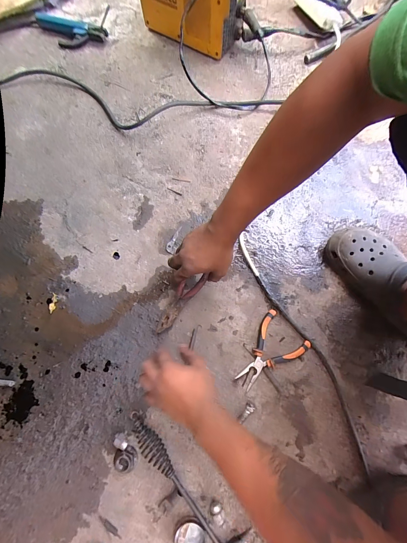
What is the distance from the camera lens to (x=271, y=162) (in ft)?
0.990

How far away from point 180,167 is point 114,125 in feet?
0.664

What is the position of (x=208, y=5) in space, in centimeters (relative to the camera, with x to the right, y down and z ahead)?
(1.0, -58.4, 57.6)

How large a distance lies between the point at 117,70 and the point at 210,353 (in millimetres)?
745

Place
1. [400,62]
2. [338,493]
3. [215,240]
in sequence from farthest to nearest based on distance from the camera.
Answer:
[215,240] → [338,493] → [400,62]

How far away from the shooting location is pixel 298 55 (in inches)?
26.78

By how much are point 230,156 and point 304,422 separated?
56.8cm

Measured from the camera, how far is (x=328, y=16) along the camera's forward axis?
625 millimetres

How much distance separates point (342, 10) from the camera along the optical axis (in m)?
0.668

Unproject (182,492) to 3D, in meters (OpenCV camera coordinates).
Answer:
(-0.034, 0.362, 0.428)

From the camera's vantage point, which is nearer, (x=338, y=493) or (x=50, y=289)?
(x=338, y=493)

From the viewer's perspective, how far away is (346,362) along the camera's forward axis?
48.9cm

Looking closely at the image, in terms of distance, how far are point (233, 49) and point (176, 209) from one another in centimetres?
48.0

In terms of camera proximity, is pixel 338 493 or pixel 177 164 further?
pixel 177 164

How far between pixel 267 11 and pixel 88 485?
118.0 centimetres

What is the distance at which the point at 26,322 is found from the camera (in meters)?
0.520

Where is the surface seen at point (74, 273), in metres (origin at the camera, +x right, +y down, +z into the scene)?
(-0.268, 0.004, 0.545)

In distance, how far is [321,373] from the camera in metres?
0.486

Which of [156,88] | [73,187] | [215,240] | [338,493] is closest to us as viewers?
[338,493]

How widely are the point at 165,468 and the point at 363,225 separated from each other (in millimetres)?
603

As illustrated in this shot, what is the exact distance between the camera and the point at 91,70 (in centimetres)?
69.6

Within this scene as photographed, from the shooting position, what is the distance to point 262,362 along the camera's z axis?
479mm

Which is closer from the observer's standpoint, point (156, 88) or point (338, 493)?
point (338, 493)
